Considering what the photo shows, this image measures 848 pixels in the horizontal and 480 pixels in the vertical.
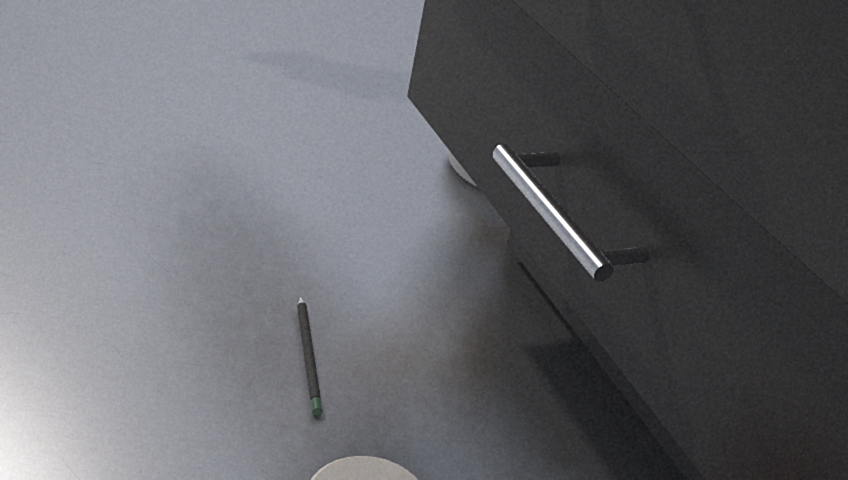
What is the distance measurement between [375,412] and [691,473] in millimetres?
217

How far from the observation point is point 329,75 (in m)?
1.123

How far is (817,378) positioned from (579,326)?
38.4 centimetres

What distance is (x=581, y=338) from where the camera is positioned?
0.782 m

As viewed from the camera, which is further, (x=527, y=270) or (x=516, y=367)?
(x=527, y=270)

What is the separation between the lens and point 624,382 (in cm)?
73.4

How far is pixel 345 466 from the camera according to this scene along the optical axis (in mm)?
479

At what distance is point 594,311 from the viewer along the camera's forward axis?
1.781ft

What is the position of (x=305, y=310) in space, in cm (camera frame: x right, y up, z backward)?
(-9.0, -5.4, -76.5)

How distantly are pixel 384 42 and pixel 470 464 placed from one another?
68.0cm

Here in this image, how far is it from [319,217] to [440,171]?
6.20 inches

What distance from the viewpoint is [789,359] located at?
0.414 meters

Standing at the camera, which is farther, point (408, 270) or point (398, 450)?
point (408, 270)

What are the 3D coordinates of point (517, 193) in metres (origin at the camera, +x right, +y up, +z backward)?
(0.056, 0.028, -0.608)

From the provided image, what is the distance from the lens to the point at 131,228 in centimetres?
82.4

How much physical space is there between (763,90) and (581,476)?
0.381m

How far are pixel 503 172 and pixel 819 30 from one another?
29.4 cm

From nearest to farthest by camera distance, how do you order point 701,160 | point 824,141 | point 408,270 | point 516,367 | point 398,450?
point 824,141 < point 701,160 < point 398,450 < point 516,367 < point 408,270

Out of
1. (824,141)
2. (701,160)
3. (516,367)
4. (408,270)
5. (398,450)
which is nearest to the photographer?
(824,141)

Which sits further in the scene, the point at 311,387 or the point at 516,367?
the point at 516,367

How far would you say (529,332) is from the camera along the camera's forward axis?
80.3cm

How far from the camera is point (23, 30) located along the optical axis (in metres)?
1.082

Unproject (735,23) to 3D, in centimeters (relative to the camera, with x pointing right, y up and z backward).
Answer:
(11.7, 8.1, -37.8)
